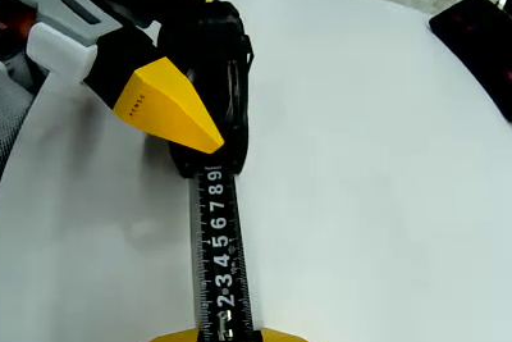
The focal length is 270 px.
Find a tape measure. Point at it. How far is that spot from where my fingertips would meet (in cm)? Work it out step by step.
Where the fingertips would meet: at (237, 319), depth ≈ 12.5 cm
Tape measure: at (224, 310), depth ≈ 11.1 cm
Forward = object depth - fingertip depth = 11.1 - 12.5 = -1.4 cm
Right of the fingertips ≈ -0.6 cm
Down from the fingertips ≈ -1.2 cm
Distance = sqrt(forward^2 + right^2 + down^2) = sqrt((-1.4)^2 + (-0.6)^2 + (-1.2)^2) = 1.9 cm
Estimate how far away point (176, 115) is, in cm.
10.5
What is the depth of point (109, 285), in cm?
14.1
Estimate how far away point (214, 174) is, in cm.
14.5
